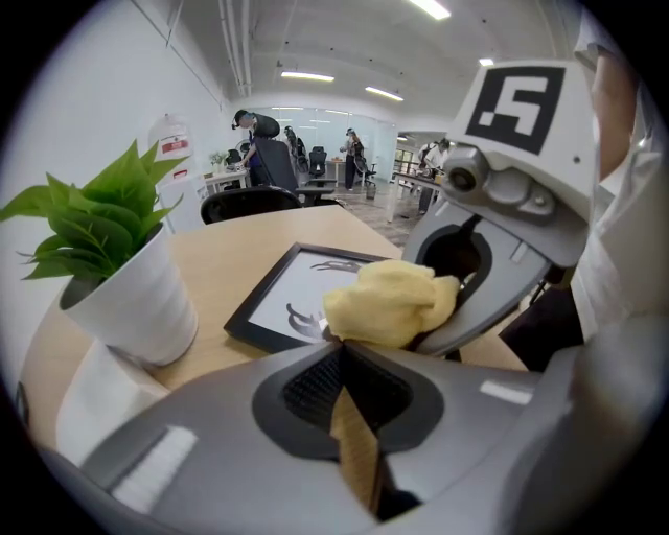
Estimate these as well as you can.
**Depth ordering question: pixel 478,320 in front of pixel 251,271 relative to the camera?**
Yes.

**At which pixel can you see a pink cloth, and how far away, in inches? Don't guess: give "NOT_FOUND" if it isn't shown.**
NOT_FOUND

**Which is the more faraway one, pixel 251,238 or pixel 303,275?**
Pixel 251,238.

